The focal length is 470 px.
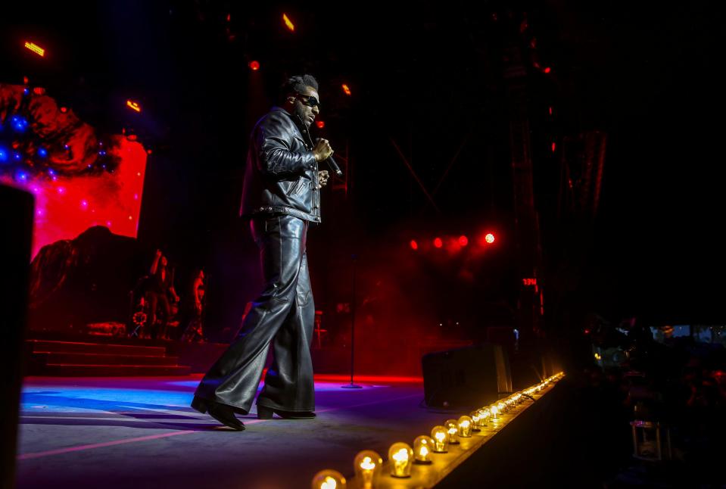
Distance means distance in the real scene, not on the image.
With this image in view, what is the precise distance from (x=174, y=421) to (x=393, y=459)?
1.31 meters

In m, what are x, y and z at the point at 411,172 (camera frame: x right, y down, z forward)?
(1.21, -1.81, 11.65)

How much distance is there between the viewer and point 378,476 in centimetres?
105

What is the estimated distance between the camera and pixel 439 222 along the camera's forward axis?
37.6ft

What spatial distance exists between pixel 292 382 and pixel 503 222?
9.62 m

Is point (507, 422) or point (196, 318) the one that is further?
point (196, 318)

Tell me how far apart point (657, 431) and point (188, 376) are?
6.86 metres

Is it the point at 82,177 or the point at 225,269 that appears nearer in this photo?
the point at 82,177

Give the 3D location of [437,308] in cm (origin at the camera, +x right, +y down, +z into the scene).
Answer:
(191, 163, 1187)

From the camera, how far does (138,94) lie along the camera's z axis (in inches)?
375

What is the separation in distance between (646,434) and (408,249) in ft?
29.7

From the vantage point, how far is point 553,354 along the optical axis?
750cm

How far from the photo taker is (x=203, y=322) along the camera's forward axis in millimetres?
13016

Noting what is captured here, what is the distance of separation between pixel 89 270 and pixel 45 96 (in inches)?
177

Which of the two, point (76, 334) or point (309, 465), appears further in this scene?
point (76, 334)

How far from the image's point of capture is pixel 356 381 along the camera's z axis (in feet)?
20.6

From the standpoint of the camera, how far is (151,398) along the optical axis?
10.2ft

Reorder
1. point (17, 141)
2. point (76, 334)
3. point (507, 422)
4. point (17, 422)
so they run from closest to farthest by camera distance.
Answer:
point (17, 422) → point (507, 422) → point (76, 334) → point (17, 141)

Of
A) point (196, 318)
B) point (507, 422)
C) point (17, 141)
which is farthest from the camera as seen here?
point (196, 318)

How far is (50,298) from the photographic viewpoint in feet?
38.2

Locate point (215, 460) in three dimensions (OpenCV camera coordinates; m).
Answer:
(-0.39, 0.57, 1.24)

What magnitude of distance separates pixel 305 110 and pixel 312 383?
1.44 meters

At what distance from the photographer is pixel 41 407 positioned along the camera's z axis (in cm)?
227
